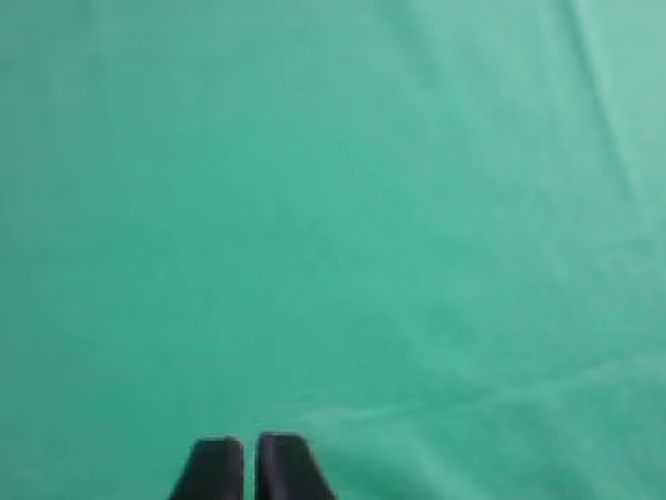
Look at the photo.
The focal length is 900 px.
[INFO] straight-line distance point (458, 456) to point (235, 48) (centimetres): 19.5
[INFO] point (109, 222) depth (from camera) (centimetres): 35.5
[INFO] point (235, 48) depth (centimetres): 39.1
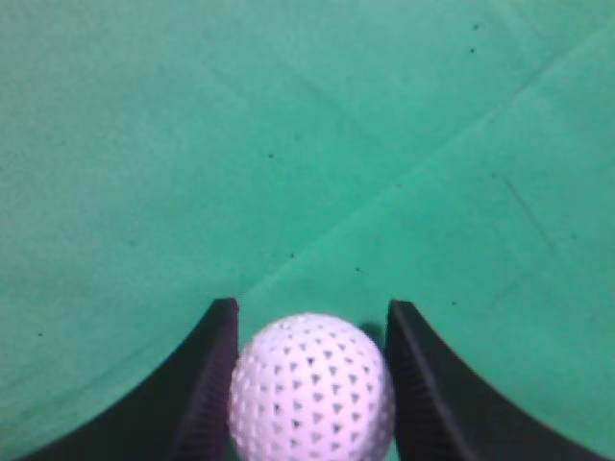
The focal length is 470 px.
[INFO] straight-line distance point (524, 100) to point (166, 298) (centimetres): 11.7
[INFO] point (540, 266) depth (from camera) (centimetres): 14.7
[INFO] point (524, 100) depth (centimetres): 13.9
